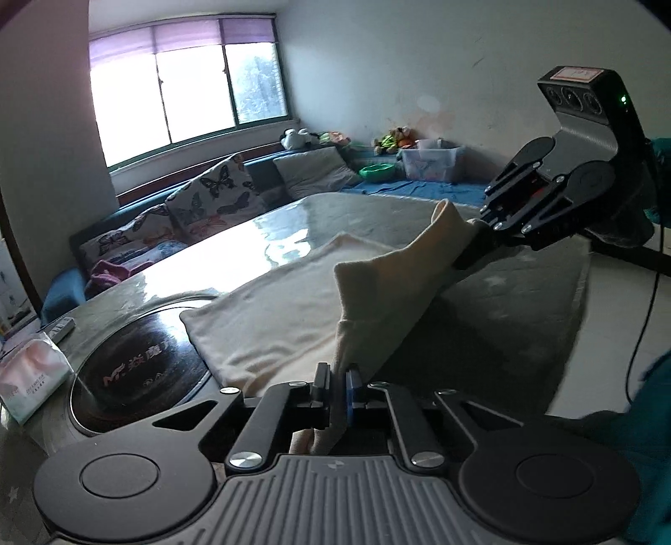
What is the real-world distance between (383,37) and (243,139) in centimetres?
158.7

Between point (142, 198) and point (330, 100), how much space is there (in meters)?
1.93

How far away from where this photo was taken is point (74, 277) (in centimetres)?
113.5

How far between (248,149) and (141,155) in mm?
998

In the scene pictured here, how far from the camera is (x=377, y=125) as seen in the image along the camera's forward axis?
2.38 meters

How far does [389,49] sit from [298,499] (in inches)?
107.73

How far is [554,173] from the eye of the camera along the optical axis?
0.18 meters

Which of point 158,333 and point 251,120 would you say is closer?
point 158,333

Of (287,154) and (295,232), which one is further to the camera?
(287,154)

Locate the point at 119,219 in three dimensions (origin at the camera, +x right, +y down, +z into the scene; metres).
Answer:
(-1.317, -0.467, 1.514)

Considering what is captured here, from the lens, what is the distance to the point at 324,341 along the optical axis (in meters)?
0.29

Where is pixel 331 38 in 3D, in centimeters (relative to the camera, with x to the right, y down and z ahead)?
(-5.0, -234.2, 212.2)

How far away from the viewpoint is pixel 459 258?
0.22m

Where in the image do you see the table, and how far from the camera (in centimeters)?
(235, 247), 57.9 centimeters

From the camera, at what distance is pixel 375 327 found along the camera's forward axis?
0.588 feet

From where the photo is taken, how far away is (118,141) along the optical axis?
1914 millimetres

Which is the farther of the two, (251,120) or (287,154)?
(251,120)

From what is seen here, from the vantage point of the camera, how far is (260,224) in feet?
2.23
